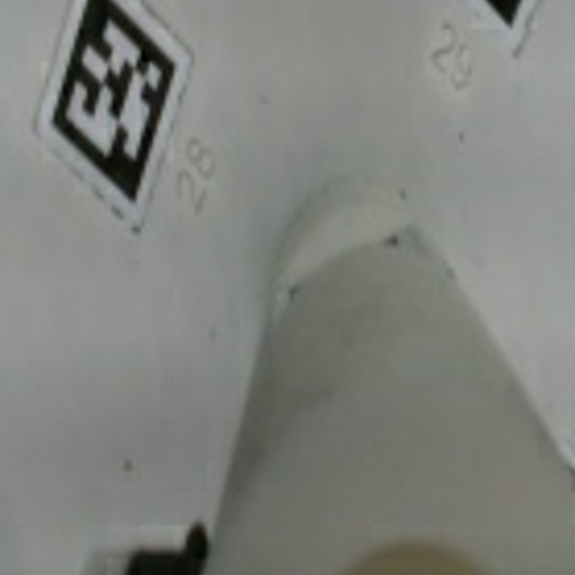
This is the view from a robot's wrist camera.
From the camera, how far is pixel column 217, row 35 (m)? It's roughly 0.15 m from the lens.
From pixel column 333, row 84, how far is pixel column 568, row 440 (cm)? It's about 7 cm.
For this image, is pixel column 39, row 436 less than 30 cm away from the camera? Yes
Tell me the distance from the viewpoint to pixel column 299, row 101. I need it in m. The depth is 0.15 m.
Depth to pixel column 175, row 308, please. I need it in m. That's 0.15 m.
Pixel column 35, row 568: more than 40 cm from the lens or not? No
